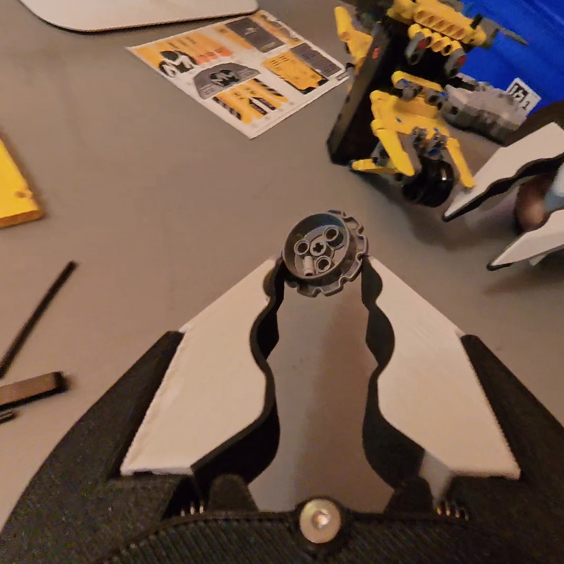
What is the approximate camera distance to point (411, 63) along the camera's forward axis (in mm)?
223

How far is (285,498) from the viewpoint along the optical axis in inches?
6.55

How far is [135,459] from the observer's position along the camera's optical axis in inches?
2.62

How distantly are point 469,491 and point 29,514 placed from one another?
7.1 cm

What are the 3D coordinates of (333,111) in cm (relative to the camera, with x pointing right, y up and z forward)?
(5.4, 16.6, 35.2)

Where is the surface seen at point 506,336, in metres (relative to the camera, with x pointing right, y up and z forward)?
(0.175, -0.043, 0.252)

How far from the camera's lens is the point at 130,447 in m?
0.069

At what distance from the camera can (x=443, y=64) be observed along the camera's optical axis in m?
0.234

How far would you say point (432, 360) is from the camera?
0.081 m

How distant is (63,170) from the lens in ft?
0.787

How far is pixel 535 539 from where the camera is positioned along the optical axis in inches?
1.86

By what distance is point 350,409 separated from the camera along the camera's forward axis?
196 millimetres

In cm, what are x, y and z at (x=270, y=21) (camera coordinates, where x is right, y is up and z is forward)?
(-0.8, 28.7, 41.3)
